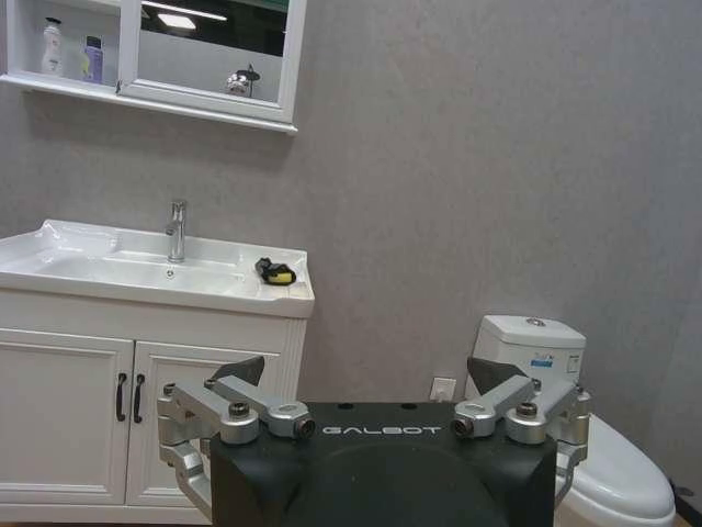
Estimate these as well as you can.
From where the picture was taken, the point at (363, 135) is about 139cm away.
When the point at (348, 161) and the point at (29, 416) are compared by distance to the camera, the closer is the point at (29, 416).
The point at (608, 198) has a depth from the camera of 156cm.
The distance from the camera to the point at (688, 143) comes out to 155cm.
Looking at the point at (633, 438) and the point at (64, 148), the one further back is the point at (633, 438).
